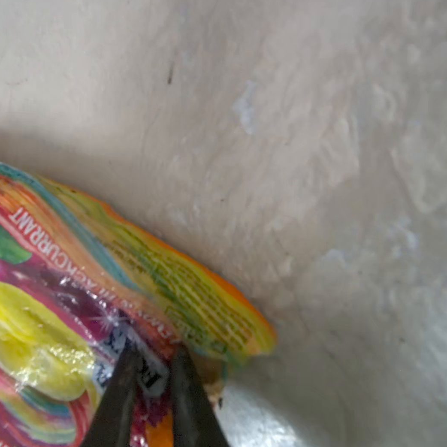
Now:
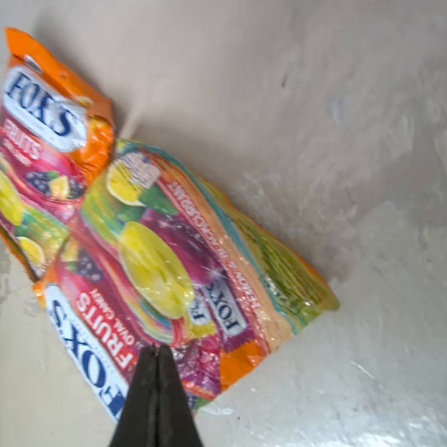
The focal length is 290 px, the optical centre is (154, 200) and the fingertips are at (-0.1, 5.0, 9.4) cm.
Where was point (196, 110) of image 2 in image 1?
[68, 128]
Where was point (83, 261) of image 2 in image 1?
out of view
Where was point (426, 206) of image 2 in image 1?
[390, 256]
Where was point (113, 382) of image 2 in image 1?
out of view
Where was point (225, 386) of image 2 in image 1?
out of view
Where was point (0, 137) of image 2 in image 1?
out of view
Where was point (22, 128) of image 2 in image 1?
out of view
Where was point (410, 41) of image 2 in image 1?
out of view
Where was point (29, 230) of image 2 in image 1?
out of view
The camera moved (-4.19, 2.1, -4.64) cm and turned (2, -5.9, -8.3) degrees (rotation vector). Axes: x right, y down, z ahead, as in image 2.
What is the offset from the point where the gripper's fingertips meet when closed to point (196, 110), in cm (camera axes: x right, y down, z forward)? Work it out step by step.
Same point in image 1: (68, 128)
Lens distortion: small
Corrected for the turn = (68, 128) rotated by (-2, 5.9, 8.3) degrees = (110, 131)
Shift in x = 110 - 196 = -86 px
Pixels from centre = 110 - 154 = -44 px
Depth = (focal length * move right - pixels from centre * move ahead) / shift = (290 * (-4.19) - (-44) * (-4.64)) / (-86) = (-1215.1 - 204.16) / (-86) = -1419.26 / (-86) = 16.5 cm
Right of the camera ≈ 2.4 cm
Down from the camera ≈ -4.8 cm
Offset = (right, down, depth) - fingertips = (2.4, -4.8, 16.5) - (-0.1, 5.0, 9.4) = (2.5, -9.8, 7.1) cm
Between the fingers? no
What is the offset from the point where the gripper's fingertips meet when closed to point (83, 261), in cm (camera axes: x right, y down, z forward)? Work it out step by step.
Same point in image 1: out of view, so can't triangulate
Depth by eye ≈ 16.5 cm
Right of the camera ≈ -4.0 cm
Down from the camera ≈ 3.2 cm
Offset = (right, down, depth) - fingertips = (-4.0, 3.2, 16.5) - (-0.1, 5.0, 9.4) = (-3.9, -1.8, 7.1) cm
Between the fingers? no
